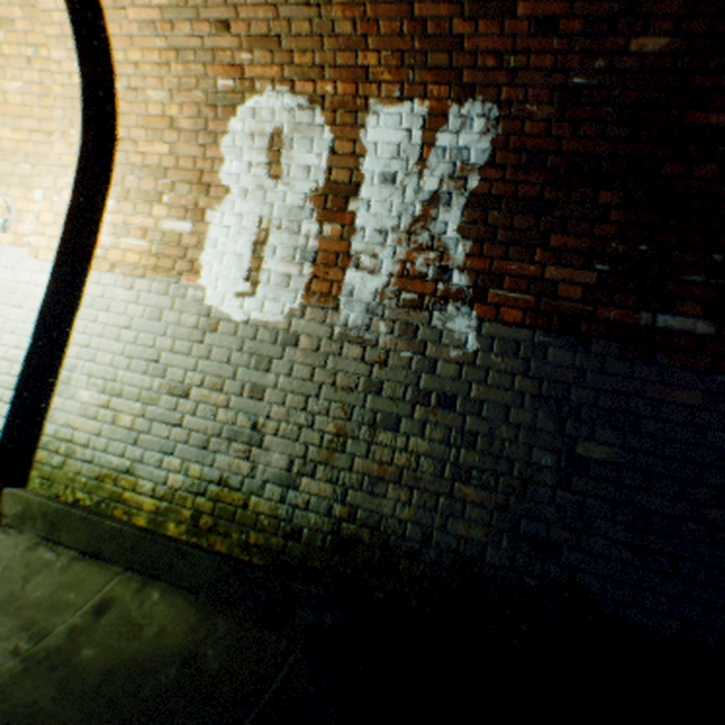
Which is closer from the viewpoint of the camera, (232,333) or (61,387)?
(232,333)

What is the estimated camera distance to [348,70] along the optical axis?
3771 millimetres

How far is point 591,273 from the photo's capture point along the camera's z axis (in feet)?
11.0

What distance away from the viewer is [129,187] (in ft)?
15.5

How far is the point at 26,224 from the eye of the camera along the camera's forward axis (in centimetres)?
510

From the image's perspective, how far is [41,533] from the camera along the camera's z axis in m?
4.58

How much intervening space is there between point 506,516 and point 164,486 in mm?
2236

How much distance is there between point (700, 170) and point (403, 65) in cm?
185

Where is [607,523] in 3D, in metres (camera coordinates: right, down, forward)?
(1.28, 0.82, 3.25)

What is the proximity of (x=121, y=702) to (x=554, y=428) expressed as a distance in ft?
8.15

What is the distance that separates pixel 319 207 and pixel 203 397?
147 centimetres

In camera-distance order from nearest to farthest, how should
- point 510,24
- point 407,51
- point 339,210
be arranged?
point 510,24
point 407,51
point 339,210

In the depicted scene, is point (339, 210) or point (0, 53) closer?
point (339, 210)

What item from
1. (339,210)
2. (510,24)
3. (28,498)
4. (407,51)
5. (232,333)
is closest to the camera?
(510,24)

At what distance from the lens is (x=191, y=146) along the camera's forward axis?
4469 millimetres

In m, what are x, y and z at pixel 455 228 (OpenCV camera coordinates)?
(0.57, -0.82, 3.67)

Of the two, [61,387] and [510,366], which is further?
[61,387]

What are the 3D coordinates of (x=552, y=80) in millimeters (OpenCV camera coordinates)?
(1082, -1600, 3242)

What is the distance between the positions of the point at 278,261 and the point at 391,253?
804 millimetres

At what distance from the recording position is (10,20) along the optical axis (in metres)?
4.77

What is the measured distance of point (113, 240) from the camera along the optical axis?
188 inches

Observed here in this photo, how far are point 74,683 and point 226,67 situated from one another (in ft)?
11.9

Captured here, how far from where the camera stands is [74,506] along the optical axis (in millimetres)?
4582
